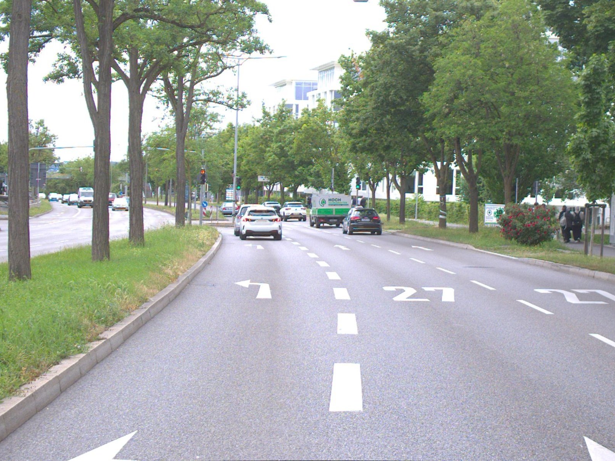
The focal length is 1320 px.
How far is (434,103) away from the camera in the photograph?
2402 inches

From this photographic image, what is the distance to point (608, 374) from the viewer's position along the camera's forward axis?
12226 mm

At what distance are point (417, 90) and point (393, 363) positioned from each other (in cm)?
4486

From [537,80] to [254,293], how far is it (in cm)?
3314

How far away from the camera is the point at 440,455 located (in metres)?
7.98

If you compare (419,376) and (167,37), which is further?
(167,37)

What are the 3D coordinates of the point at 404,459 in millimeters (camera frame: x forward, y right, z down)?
(7903, 581, 1364)

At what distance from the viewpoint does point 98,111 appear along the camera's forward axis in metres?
27.8

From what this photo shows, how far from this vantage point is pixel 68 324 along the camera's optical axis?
12281 mm

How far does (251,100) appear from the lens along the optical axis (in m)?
57.5

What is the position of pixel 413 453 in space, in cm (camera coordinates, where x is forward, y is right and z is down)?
(804, 64, 135)

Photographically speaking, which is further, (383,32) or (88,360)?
(383,32)

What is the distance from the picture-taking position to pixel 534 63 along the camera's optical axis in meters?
51.1

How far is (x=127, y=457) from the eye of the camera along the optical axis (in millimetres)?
7772

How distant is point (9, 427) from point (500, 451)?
307 centimetres

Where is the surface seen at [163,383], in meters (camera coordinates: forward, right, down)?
(11.11, -1.22, 1.28)

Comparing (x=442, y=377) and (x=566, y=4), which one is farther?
(x=566, y=4)

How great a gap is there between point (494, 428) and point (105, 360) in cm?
466

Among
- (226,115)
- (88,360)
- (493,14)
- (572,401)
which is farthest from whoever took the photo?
(226,115)

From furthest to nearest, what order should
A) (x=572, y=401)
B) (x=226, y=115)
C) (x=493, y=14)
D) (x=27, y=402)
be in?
(x=226, y=115)
(x=493, y=14)
(x=572, y=401)
(x=27, y=402)

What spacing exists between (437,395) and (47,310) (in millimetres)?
4718

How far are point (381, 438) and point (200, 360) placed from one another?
4621 mm

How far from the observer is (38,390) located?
9.48 metres
